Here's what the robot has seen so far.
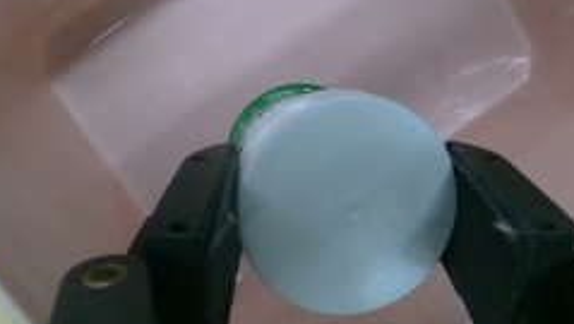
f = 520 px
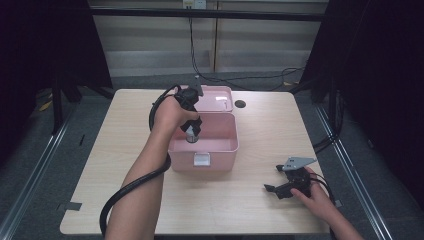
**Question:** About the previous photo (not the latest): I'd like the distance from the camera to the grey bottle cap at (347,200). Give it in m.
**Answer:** 0.094

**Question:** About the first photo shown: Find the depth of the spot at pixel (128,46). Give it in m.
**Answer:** 0.233

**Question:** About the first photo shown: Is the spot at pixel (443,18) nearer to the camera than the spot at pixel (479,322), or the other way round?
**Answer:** spot at pixel (479,322)

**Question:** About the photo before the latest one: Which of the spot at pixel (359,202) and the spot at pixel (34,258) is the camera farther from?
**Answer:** spot at pixel (34,258)

